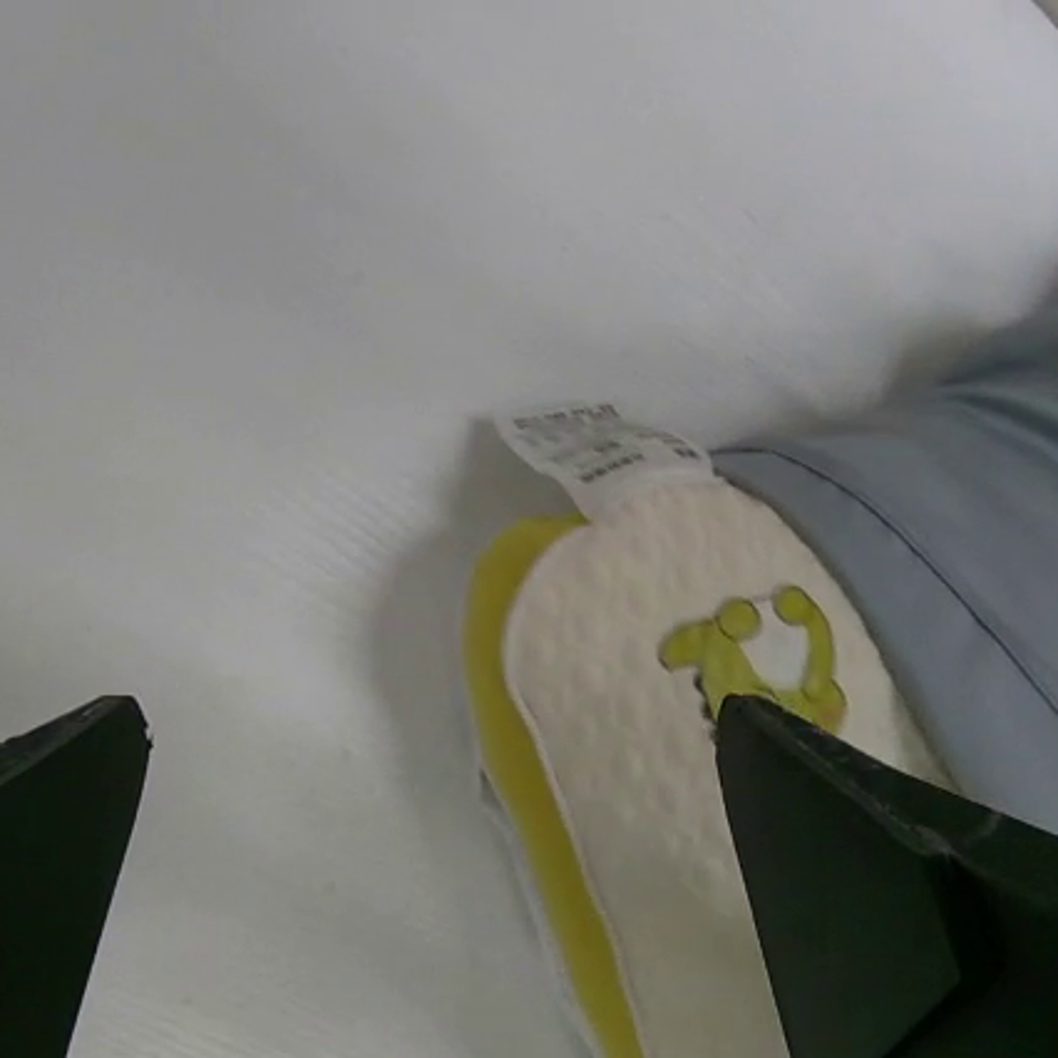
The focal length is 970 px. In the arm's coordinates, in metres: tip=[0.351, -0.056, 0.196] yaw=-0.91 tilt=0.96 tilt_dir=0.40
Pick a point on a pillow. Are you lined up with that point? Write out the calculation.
Pillow: at (651, 671)
Spot straight below the gripper: (256, 664)
Error right in the picture ~ 0.094 m
Error up in the picture ~ -0.001 m
Picture right, in the arm's axes = (cos(yaw), sin(yaw)) = (cos(-0.91), sin(-0.91)) = (0.614, -0.790)
Picture up, in the arm's axes = (-sin(yaw), cos(yaw)) = (0.790, 0.614)
Move = error right * picture right + error up * picture up = 0.094 * (0.614, -0.790) + (-0.001) * (0.790, 0.614) = (0.057, -0.075) m
Target = tip + move = (0.351, -0.056) + (0.057, -0.075) = (0.408, -0.131) m
Distance to move = sqrt(0.057**2 + (-0.075)**2) = 0.094 m
Lined up (within 0.02 m)? 0.094 >= 0.02, so no
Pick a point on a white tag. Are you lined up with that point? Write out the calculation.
White tag: at (592, 443)
Spot straight below the gripper: (256, 664)
Error right in the picture ~ 0.098 m
Error up in the picture ~ 0.069 m
Picture right, in the arm's axes = (cos(yaw), sin(yaw)) = (cos(-0.91), sin(-0.91)) = (0.614, -0.790)
Picture up, in the arm's axes = (-sin(yaw), cos(yaw)) = (0.790, 0.614)
Move = error right * picture right + error up * picture up = 0.098 * (0.614, -0.790) + 0.069 * (0.790, 0.614) = (0.115, -0.035) m
Target = tip + move = (0.351, -0.056) + (0.115, -0.035) = (0.466, -0.091) m
Distance to move = sqrt(0.115**2 + (-0.035)**2) = 0.120 m
Lined up (within 0.02 m)? 0.120 >= 0.02, so no
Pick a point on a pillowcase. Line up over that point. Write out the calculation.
Pillowcase: at (1051, 547)
Spot straight below the gripper: (256, 664)
Error right in the picture ~ 0.252 m
Error up in the picture ~ 0.036 m
Picture right, in the arm's axes = (cos(yaw), sin(yaw)) = (cos(-0.91), sin(-0.91)) = (0.614, -0.790)
Picture up, in the arm's axes = (-sin(yaw), cos(yaw)) = (0.790, 0.614)
Move = error right * picture right + error up * picture up = 0.252 * (0.614, -0.790) + 0.036 * (0.790, 0.614) = (0.183, -0.177) m
Target = tip + move = (0.351, -0.056) + (0.183, -0.177) = (0.534, -0.233) m
Distance to move = sqrt(0.183**2 + (-0.177)**2) = 0.255 m
Lined up before moving (within 0.02 m)? 0.255 >= 0.02, so no
